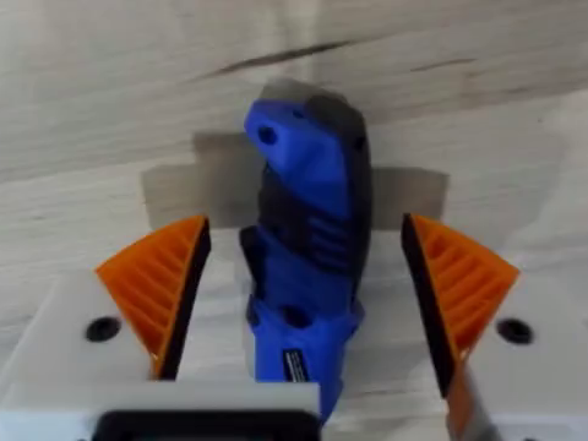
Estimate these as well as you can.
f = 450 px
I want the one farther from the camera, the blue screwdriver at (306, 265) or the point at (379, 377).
the point at (379, 377)
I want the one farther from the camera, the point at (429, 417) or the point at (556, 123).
the point at (429, 417)
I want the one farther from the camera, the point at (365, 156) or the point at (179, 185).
the point at (179, 185)
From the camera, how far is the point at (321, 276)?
~18.7 cm
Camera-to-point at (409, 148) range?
~19.8 cm
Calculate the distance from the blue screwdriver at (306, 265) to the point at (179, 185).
~7.1 cm
